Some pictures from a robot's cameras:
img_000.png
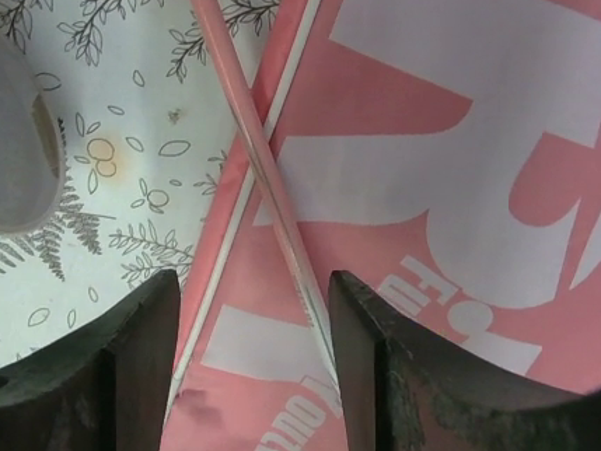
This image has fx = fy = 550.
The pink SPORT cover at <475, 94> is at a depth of fifteen centimetres.
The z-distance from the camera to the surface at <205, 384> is twenty centimetres.
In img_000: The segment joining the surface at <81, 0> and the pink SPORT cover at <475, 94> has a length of eleven centimetres.
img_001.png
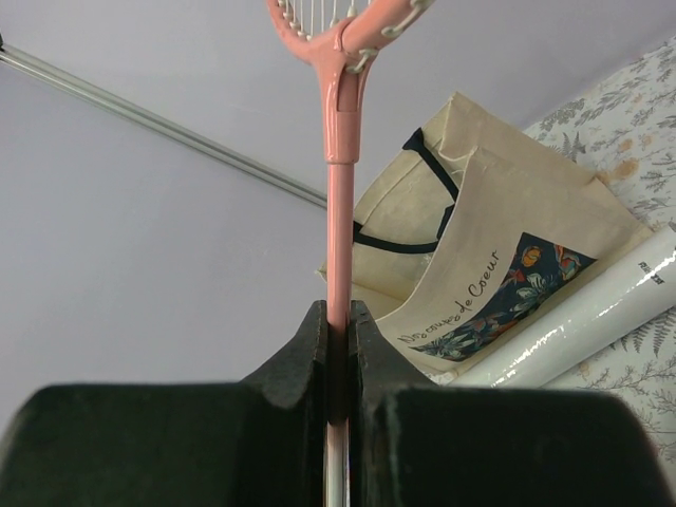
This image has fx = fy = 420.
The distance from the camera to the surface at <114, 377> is eighty-one centimetres.
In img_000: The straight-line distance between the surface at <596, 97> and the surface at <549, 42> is two centimetres.
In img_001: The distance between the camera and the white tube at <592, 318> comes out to forty-three centimetres.
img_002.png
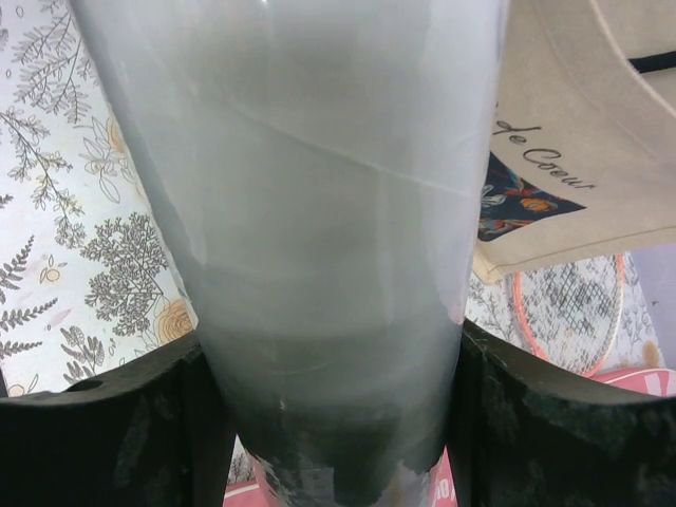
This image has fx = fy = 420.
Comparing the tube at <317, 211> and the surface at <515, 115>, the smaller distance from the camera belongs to the tube at <317, 211>.
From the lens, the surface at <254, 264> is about seven centimetres away.
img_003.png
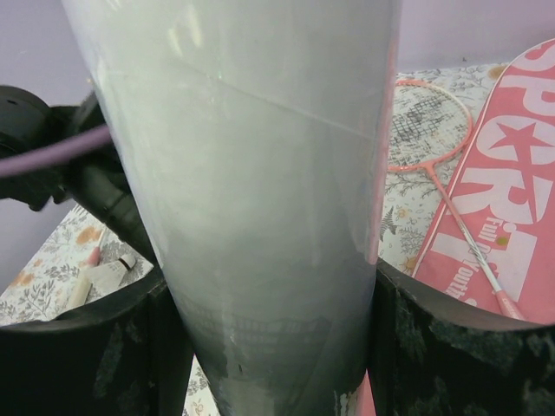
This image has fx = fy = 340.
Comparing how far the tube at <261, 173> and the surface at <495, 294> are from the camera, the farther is the surface at <495, 294>.
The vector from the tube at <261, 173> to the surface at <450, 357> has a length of five centimetres.
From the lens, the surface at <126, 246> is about sixty-four centimetres away.
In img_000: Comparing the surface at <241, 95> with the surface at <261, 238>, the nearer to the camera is the surface at <241, 95>.
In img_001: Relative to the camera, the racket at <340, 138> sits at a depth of ten centimetres.
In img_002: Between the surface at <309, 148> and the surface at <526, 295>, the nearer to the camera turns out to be the surface at <309, 148>.
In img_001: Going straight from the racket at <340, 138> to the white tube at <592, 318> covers forty-four centimetres.
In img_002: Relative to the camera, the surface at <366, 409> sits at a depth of eight centimetres.
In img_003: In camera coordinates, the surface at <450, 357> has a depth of six centimetres.
